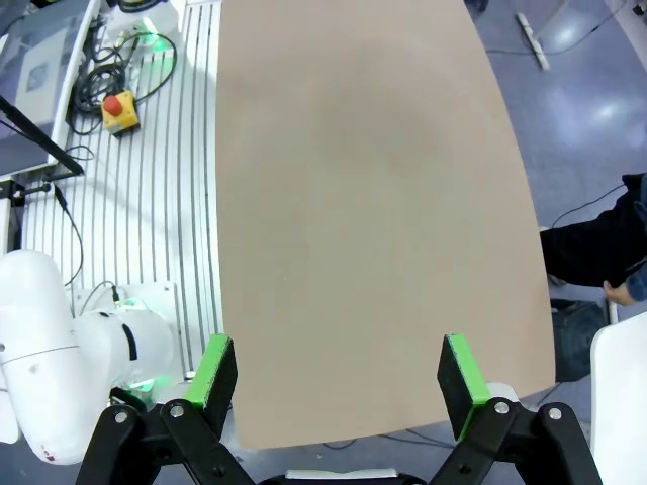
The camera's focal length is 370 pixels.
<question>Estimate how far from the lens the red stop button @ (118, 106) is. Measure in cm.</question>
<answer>66.1 centimeters.</answer>
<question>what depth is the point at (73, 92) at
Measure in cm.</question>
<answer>Roughly 73.2 centimeters from the viewpoint.</answer>
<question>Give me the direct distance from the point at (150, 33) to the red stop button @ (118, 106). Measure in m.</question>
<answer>roughly 0.257 meters</answer>
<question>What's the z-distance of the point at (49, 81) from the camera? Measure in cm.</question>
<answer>68.0 centimeters.</answer>
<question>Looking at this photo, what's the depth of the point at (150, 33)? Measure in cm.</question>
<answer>It's about 74.5 centimeters away.</answer>
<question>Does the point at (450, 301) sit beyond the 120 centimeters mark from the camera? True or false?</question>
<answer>False</answer>
